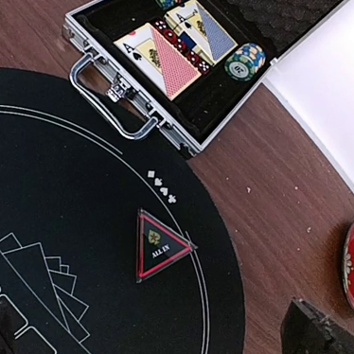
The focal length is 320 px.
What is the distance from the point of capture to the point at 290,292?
1.194 ft

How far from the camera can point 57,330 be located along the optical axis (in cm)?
23.8

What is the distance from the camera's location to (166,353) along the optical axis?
0.899 feet

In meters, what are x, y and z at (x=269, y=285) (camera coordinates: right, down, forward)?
(0.109, 0.126, 0.352)

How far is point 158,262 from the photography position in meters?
0.30

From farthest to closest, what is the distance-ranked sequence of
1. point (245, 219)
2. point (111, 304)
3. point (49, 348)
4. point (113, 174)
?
point (245, 219) > point (113, 174) > point (111, 304) > point (49, 348)

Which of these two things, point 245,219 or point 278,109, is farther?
point 278,109

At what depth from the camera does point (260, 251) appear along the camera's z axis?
0.36m

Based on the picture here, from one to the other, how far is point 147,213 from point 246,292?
14.2 cm

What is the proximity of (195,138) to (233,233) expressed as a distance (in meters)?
0.11

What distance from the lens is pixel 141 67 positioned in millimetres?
325

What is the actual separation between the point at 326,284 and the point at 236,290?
0.16 meters

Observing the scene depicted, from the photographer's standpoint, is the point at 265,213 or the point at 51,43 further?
the point at 265,213

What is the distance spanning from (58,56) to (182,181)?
0.625 ft

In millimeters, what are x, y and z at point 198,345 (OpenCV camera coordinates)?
(24, 168, 291)

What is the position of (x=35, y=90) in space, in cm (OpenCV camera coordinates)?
(-14.0, -8.5, 28.9)

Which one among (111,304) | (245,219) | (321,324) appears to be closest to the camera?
(321,324)

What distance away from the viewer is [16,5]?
30.6 centimetres

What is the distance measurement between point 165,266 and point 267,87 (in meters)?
0.32

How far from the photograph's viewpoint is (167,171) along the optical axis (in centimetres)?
33.1

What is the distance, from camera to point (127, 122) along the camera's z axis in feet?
1.07

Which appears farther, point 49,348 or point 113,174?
point 113,174

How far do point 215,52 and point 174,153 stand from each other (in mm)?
150
